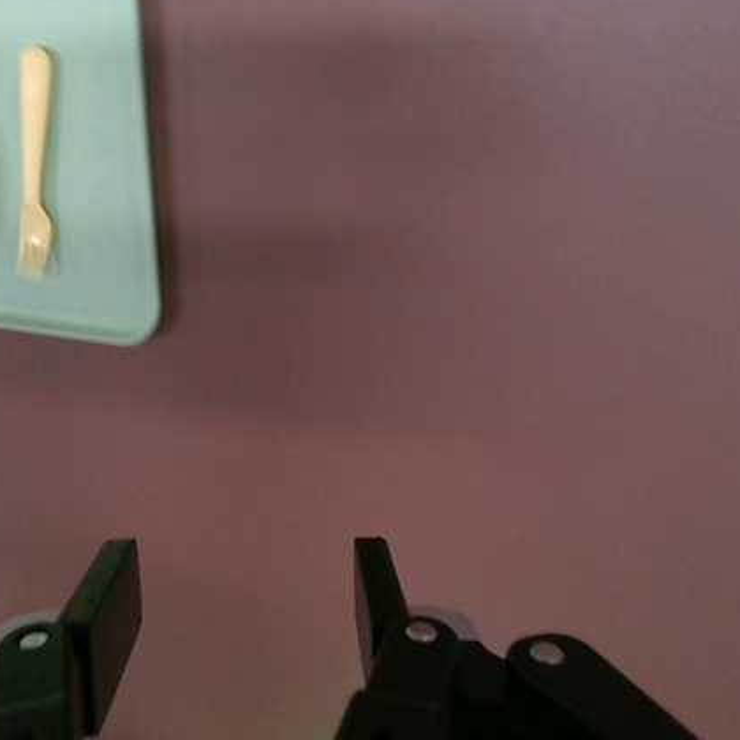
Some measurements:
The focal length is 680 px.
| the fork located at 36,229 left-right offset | Left 6.6 inches. |
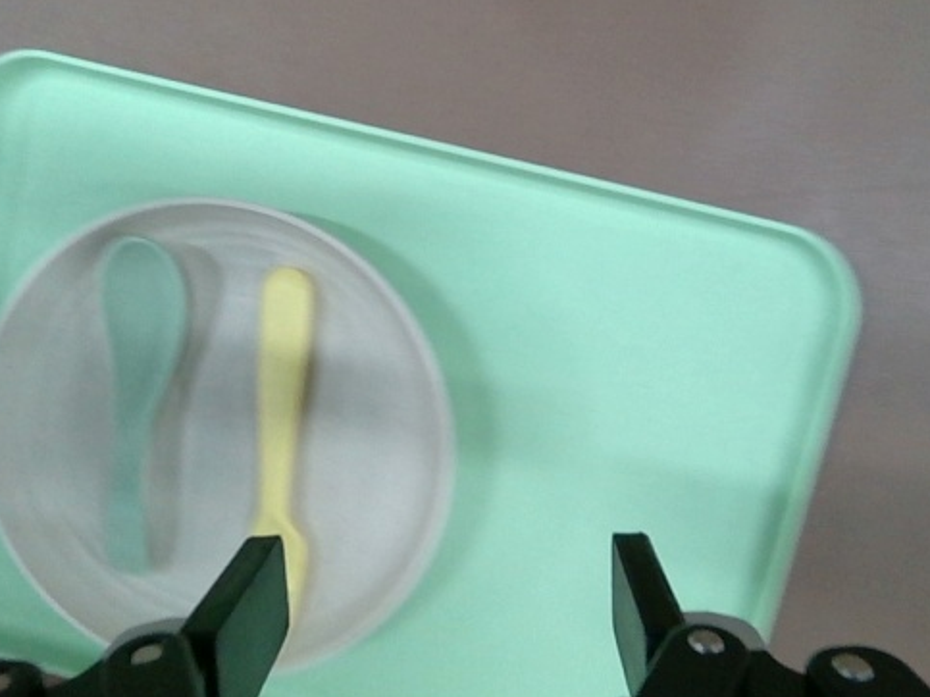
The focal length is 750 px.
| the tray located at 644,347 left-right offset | Right 2.9 inches. |
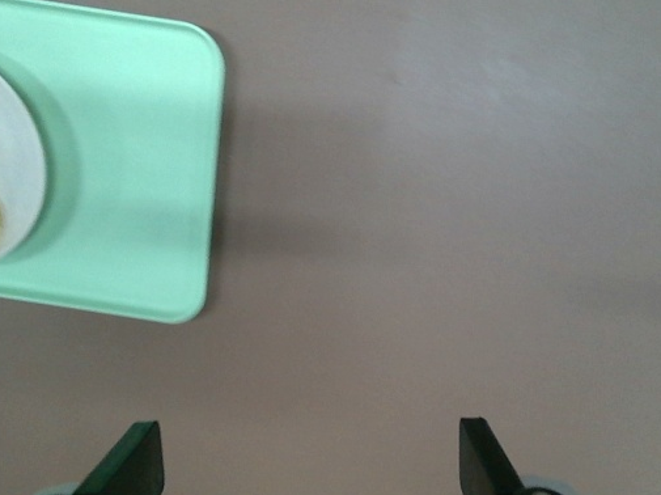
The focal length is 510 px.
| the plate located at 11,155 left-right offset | Left 11.1 inches. |
